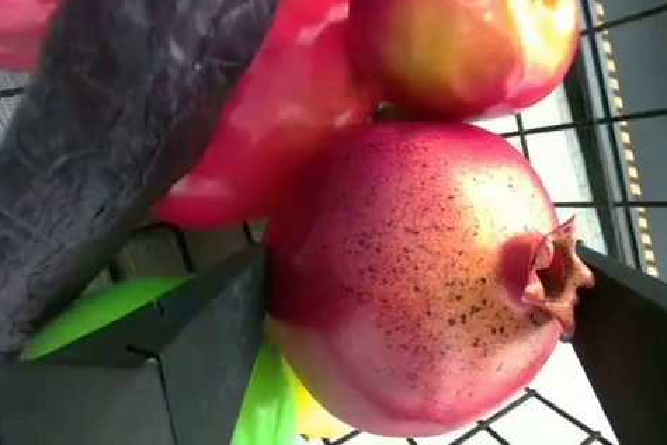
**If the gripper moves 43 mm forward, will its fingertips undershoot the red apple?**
No

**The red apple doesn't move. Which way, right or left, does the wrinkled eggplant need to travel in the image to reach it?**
right

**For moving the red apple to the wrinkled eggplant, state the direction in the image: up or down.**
down

